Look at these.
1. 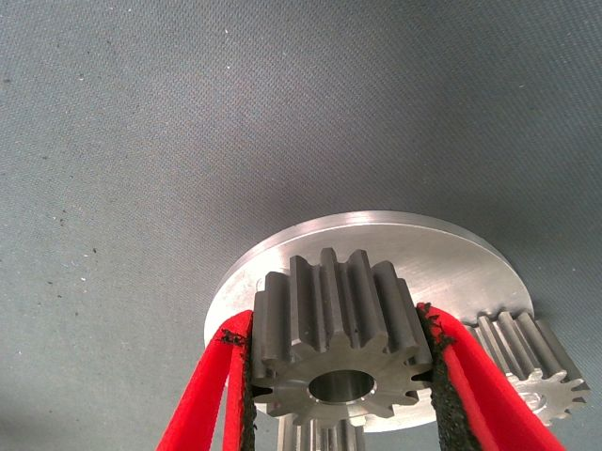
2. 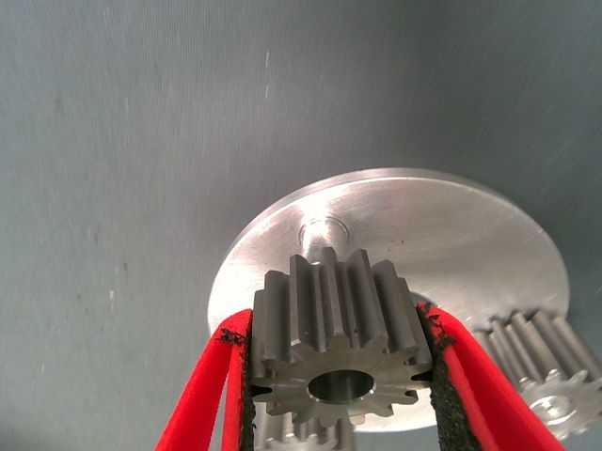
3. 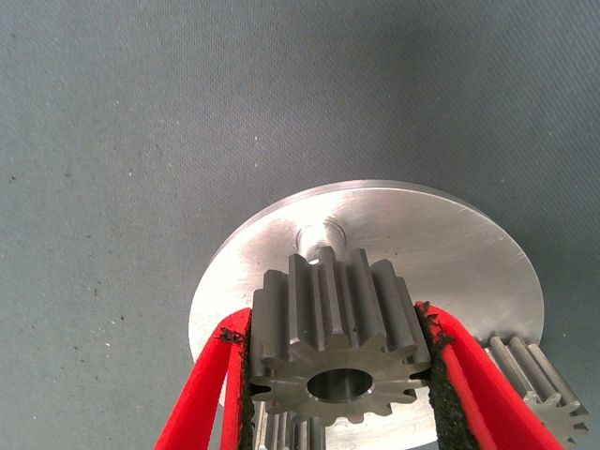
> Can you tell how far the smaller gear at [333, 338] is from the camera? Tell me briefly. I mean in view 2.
Maybe 7.3 centimeters.
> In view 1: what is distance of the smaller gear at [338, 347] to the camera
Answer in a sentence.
That's 7.5 centimeters.
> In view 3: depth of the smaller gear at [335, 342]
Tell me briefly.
7.5 centimeters.
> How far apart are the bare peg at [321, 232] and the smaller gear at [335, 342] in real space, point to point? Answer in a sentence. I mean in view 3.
That's roughly 4.5 centimeters.
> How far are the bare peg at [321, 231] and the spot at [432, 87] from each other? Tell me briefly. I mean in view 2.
5.4 centimeters
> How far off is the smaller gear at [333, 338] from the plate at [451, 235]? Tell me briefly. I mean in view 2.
Looks like 6.8 centimeters.
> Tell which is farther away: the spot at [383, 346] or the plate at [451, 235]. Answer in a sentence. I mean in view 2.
I think the plate at [451, 235].
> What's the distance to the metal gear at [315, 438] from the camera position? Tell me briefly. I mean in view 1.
About 12.4 centimeters.
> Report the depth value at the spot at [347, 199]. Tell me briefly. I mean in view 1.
12.3 centimeters or so.
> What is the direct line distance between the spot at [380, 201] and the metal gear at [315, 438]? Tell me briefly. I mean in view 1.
About 8.5 centimeters apart.
